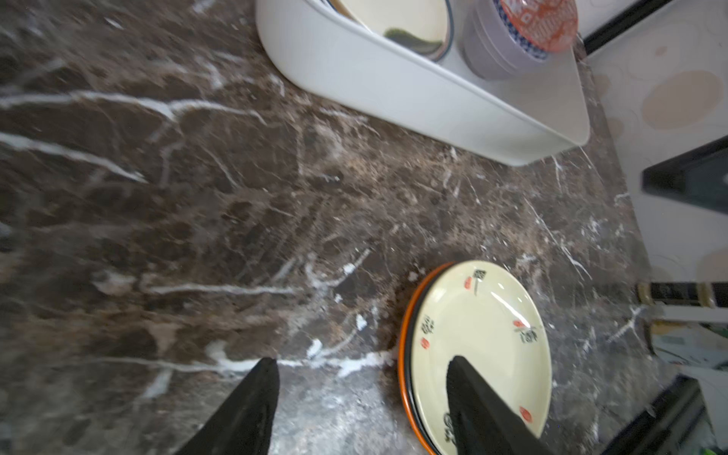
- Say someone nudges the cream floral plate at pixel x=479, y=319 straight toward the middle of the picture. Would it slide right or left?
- left
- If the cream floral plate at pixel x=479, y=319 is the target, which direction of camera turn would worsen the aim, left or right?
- left
